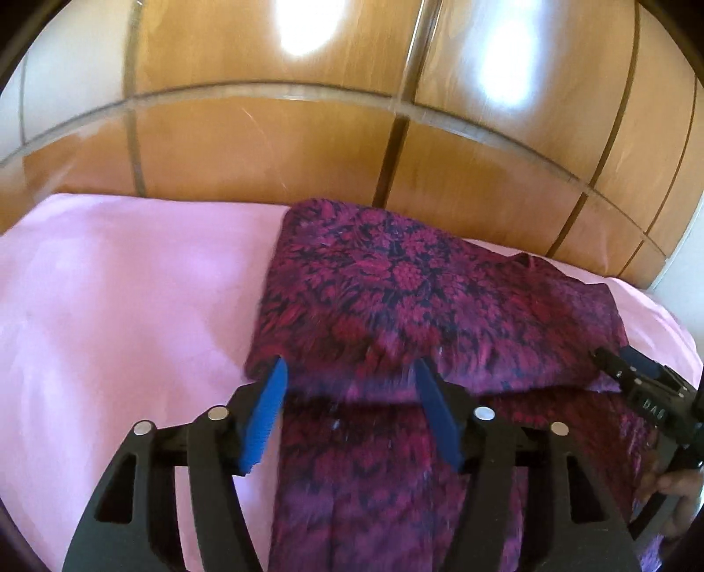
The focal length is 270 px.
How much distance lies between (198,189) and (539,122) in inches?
21.62

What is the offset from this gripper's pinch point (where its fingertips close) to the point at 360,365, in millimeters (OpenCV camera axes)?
(3, 2, 6)

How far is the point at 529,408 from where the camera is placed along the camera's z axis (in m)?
0.154

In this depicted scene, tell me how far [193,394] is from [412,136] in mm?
381

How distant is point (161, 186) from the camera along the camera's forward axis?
1.122 ft

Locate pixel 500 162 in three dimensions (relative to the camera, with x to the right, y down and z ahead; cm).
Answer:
(22.4, -20.3, 34.6)

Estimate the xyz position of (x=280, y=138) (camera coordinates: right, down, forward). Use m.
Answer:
(-0.101, -0.210, 0.317)

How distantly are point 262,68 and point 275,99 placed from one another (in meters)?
0.050

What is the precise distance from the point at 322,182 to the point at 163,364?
1.016 feet

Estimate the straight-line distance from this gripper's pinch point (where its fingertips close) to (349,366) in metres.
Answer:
0.006

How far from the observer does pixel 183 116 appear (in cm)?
27.0

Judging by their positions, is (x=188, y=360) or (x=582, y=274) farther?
(x=582, y=274)

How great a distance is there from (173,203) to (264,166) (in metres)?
0.154

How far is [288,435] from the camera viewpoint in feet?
0.424

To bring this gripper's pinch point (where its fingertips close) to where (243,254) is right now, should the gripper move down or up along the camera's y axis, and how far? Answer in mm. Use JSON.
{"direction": "up", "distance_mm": 76}

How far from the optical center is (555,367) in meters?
0.159

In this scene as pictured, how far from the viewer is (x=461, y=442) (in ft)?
0.215

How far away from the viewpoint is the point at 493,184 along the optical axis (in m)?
0.372

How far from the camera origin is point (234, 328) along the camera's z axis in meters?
0.207

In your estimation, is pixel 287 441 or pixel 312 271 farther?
pixel 312 271

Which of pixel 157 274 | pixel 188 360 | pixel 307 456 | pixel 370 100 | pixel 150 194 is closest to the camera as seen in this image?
pixel 307 456

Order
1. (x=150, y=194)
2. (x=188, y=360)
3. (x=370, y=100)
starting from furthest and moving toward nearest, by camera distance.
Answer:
(x=150, y=194)
(x=370, y=100)
(x=188, y=360)

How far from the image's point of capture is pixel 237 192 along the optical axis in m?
0.368

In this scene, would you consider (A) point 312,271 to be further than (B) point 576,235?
No

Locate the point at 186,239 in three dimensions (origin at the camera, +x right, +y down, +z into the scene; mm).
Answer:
(-201, -64, 276)

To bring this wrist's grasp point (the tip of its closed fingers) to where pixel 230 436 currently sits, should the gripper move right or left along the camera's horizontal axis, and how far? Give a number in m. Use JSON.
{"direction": "left", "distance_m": 0.037}

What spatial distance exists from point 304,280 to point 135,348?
0.525 feet
